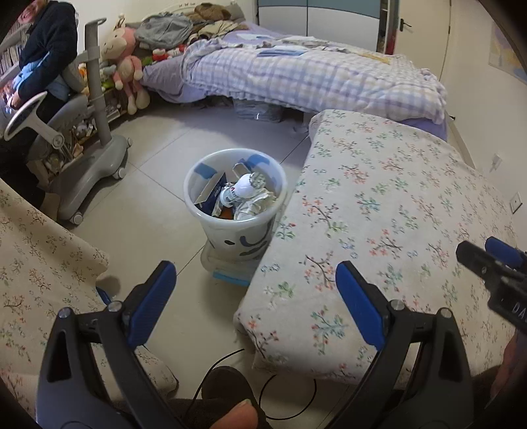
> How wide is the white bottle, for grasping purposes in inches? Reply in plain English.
I'd say 1.2 inches.
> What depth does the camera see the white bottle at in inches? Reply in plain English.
Around 11.5 inches.
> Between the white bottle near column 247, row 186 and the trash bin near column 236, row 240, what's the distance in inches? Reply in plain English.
They're about 4.4 inches apart.
